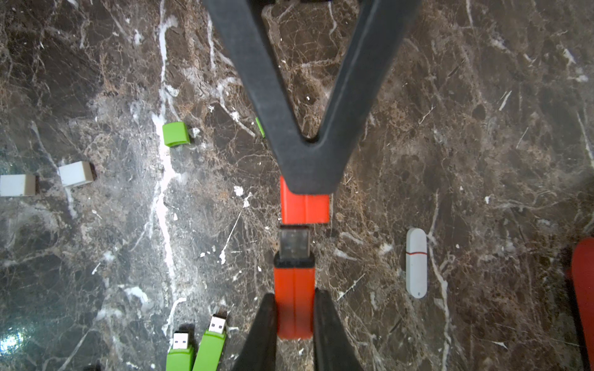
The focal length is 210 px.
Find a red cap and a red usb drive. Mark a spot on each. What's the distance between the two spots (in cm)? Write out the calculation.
Red cap: at (304, 207), depth ≈ 7.1 cm
Red usb drive: at (294, 285), depth ≈ 8.5 cm
Gap in the image plane ≈ 3.2 cm
Depth gap = 8.5 − 7.1 = 1.4 cm
Straight-line distance = √(gap in the image plane² + depth gap²) = √(3.2² + 1.4²) = 3.5 cm
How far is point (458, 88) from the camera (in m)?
0.22
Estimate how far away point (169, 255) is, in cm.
17.9
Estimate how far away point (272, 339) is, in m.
0.07
